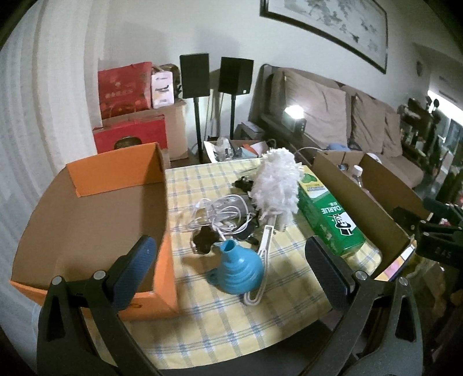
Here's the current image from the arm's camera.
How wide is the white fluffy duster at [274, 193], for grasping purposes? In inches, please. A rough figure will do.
That'd be about 3 in.

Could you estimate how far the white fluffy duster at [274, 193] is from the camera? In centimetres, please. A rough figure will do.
Around 26 cm.

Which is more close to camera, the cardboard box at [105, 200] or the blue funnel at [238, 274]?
The nearer one is the blue funnel.

